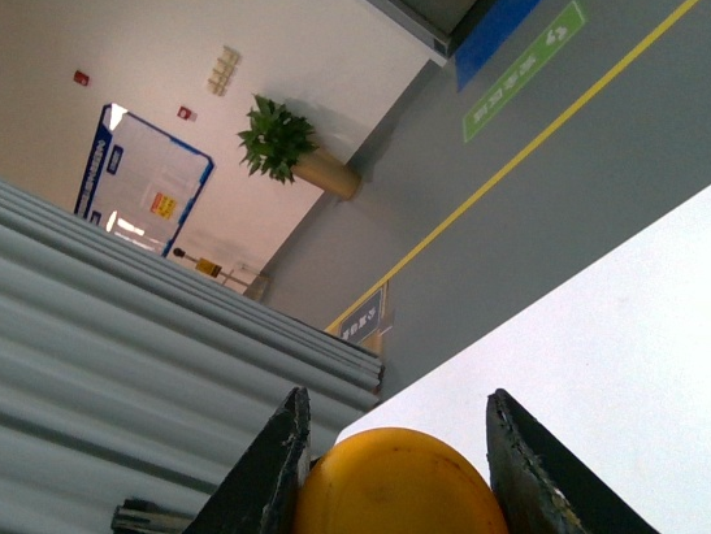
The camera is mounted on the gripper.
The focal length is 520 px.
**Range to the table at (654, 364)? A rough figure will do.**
Approximately 42 cm

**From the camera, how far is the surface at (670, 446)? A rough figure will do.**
Approximately 37 cm

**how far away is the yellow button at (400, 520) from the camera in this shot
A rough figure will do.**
Approximately 7 cm

